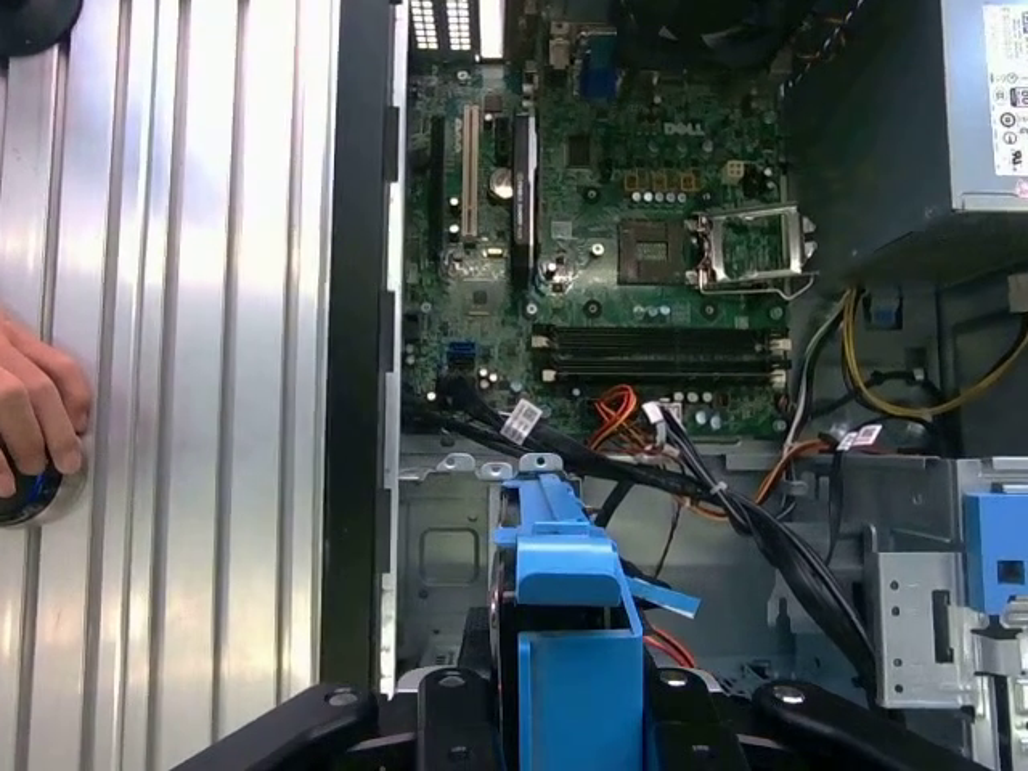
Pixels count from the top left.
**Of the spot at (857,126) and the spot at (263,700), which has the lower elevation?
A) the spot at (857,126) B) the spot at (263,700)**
B

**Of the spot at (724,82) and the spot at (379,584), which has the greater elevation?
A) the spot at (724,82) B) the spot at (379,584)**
B

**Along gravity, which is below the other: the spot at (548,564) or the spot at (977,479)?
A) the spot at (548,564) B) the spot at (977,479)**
B

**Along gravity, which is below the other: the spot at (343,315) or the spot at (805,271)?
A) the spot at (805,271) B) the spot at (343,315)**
A

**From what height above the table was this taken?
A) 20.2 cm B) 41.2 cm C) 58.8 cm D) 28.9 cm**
B

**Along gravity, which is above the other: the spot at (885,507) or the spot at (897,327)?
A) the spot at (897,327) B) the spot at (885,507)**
B

